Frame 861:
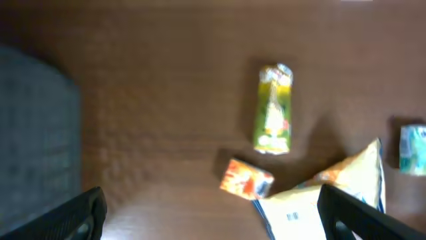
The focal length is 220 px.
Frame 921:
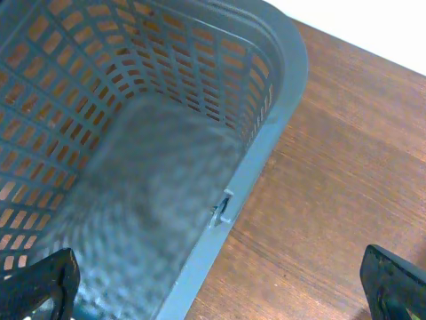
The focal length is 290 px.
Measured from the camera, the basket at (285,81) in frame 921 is 20 cm away.
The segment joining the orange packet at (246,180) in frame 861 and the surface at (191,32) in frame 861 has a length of 28 cm.
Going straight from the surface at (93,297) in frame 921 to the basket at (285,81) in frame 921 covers 43 cm.
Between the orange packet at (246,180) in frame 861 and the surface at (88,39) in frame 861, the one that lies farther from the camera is the surface at (88,39) in frame 861.
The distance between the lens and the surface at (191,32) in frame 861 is 39 cm.
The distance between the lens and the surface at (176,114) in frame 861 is 39 cm.
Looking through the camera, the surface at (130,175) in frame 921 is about 48 cm away.
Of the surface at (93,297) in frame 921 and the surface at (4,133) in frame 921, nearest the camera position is the surface at (4,133) in frame 921.
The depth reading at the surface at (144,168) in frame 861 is 40 cm.
